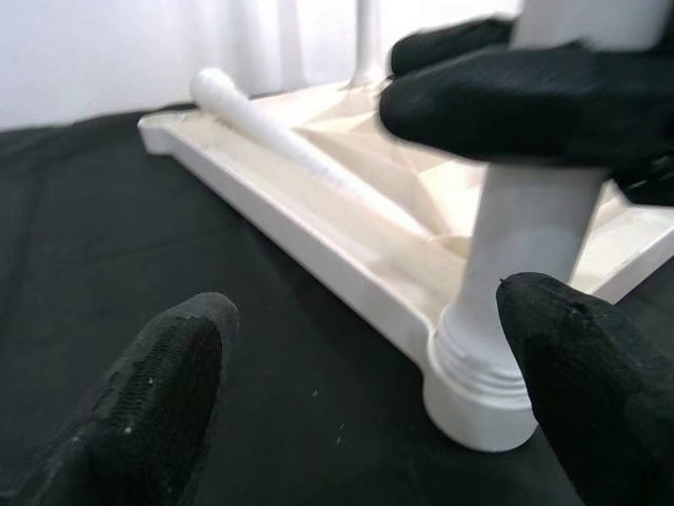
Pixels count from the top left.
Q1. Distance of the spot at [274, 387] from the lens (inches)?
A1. Around 7.9 in.

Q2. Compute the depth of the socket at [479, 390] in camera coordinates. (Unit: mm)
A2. Maybe 153 mm.

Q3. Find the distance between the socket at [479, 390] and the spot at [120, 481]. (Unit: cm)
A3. Approximately 12.7 cm.

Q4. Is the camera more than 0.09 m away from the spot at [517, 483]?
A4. Yes

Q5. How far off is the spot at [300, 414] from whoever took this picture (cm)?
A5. Approximately 18.8 cm.

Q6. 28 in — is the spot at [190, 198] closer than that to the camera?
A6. Yes

